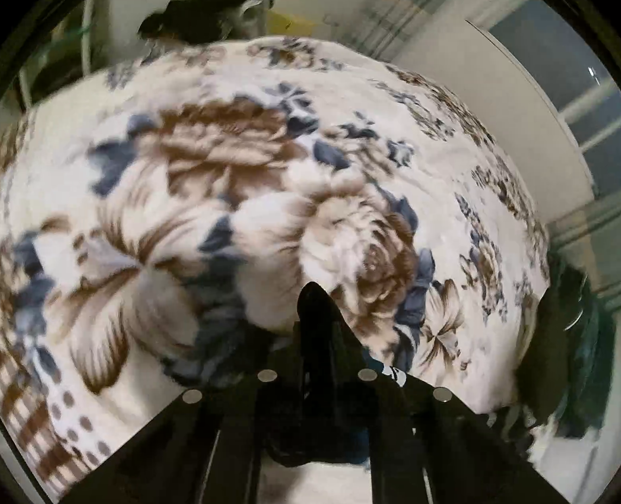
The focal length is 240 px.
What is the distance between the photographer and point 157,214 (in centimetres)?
13.7

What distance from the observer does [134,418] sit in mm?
88

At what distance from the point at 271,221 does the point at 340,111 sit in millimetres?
205

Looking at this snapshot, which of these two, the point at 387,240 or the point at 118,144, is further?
the point at 387,240

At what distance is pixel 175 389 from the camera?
0.11 m

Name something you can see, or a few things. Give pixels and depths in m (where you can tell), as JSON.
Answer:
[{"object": "sweater", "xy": [319, 439]}, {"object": "floral blanket", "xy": [232, 201], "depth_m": 0.164}]

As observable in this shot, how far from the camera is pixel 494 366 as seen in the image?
0.819 ft

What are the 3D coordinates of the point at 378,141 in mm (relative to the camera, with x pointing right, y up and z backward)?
(88, 143, -285)

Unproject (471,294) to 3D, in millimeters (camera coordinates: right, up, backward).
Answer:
(205, -52, -260)

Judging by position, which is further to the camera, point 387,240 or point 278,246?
point 387,240

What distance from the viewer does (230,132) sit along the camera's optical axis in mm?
191

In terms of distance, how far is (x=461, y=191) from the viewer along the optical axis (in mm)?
354

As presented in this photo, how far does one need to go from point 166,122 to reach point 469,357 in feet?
1.29

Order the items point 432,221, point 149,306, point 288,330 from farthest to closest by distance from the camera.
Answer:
point 432,221 → point 288,330 → point 149,306

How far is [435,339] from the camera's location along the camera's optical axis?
0.21 m

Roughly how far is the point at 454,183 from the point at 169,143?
40.1 cm

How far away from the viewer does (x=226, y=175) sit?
0.563ft

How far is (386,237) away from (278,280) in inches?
4.45
